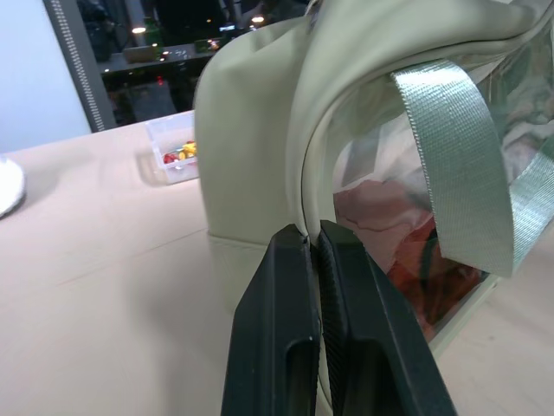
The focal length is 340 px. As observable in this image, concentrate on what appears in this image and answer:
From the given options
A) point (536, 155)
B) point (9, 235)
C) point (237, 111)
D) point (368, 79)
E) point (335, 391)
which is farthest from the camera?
point (9, 235)

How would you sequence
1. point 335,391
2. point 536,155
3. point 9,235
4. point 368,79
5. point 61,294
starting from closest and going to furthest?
point 335,391 < point 368,79 < point 536,155 < point 61,294 < point 9,235

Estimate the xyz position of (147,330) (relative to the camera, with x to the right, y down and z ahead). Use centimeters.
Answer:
(-7.7, 7.2, 20.1)

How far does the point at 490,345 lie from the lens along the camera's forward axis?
171 mm

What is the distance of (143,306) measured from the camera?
0.721 ft

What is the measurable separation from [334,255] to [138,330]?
169 mm

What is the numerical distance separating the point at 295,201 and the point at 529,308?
0.176 meters

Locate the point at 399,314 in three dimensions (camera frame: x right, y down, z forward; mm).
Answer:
(23, 20, 64)

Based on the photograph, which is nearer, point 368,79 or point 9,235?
point 368,79

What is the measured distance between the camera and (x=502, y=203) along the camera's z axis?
99 millimetres

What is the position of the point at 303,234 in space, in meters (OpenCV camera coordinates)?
(0.007, 0.006, 0.088)

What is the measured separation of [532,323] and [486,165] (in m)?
0.133

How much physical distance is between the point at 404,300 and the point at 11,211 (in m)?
0.399

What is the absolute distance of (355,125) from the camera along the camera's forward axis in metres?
0.103

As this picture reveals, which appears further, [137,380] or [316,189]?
[137,380]

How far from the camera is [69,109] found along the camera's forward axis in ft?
2.489

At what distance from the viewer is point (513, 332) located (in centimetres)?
17.6

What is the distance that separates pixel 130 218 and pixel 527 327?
30.7cm

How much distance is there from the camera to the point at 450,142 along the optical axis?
0.096 meters

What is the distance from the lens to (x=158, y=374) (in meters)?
0.175

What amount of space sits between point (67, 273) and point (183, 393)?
15.0 cm

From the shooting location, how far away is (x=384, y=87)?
0.098 metres

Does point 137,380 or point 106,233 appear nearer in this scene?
point 137,380
